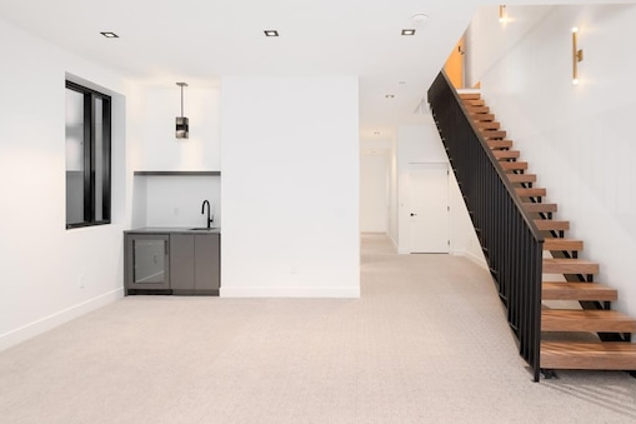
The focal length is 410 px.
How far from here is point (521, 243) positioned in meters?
3.29

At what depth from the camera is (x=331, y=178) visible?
17.7 feet

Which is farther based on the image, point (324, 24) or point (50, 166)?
point (50, 166)

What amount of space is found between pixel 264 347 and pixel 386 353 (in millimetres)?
1075

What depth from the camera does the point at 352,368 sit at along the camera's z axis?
10.7 ft

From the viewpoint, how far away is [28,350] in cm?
378

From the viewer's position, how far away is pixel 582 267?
370cm

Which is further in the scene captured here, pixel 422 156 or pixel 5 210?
pixel 422 156

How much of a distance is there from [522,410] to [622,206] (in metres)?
2.02

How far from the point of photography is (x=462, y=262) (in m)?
8.11

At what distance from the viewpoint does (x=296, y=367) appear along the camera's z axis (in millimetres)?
3310

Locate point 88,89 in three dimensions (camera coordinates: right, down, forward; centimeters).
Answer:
(-285, -153, 522)

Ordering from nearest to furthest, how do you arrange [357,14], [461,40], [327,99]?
[357,14] → [327,99] → [461,40]

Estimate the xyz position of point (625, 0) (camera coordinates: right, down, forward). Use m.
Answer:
(2.46, -1.69, 3.11)

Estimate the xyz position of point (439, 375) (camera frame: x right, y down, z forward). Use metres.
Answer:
(0.91, 1.22, 3.11)

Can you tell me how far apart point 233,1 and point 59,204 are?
285 centimetres

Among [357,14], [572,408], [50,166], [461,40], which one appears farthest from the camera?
[461,40]

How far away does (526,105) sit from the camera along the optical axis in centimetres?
525

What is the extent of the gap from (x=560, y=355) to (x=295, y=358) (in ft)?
6.61

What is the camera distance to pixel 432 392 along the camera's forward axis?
286 centimetres

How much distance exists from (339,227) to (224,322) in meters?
1.84

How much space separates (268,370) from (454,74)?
8313 mm

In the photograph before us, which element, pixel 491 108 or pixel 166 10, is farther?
pixel 491 108
